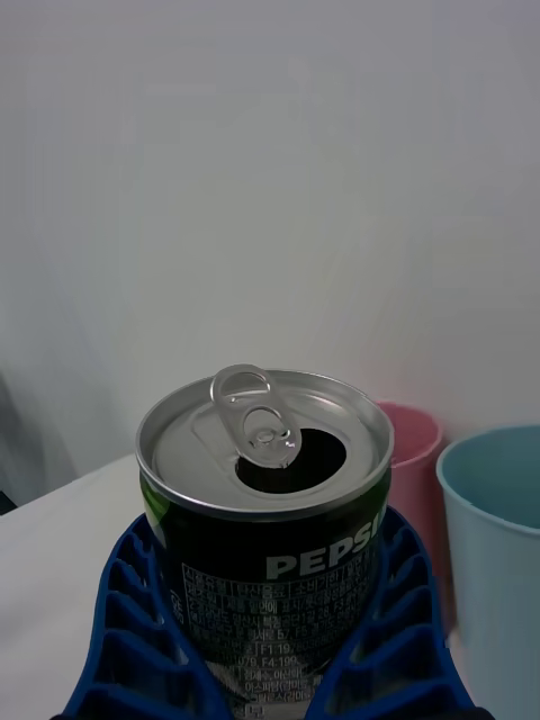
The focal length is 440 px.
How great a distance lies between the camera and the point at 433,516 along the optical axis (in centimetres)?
40.8

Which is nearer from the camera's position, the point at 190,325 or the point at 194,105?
the point at 194,105

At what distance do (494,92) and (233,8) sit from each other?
328 mm

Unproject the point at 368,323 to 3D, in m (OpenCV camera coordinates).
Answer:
(0.119, -0.046, 0.512)

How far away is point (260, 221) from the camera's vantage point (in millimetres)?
575

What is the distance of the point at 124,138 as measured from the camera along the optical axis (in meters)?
0.718

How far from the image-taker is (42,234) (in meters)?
1.050

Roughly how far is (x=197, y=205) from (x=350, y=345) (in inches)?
12.27

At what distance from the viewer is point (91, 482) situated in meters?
0.962

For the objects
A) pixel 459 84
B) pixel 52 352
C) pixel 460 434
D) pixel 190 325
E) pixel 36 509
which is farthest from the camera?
pixel 52 352

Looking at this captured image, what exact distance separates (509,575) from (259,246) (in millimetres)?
453

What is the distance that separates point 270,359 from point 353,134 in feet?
1.013

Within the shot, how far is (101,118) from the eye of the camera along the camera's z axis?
74.1 centimetres

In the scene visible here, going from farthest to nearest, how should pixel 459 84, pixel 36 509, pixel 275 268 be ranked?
pixel 36 509 > pixel 275 268 > pixel 459 84

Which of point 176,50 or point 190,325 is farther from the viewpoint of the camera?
point 190,325

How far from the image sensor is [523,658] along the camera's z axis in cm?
31.7

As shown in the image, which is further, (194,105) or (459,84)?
(194,105)

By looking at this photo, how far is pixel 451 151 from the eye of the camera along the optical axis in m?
0.400

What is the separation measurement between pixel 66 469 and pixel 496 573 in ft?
4.735

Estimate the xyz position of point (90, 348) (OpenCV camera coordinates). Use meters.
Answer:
(-0.418, -0.036, 1.055)

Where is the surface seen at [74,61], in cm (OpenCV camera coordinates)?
(-32.4, -51.4, 74.2)

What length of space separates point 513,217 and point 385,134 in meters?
0.150

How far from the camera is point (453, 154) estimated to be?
0.400 m
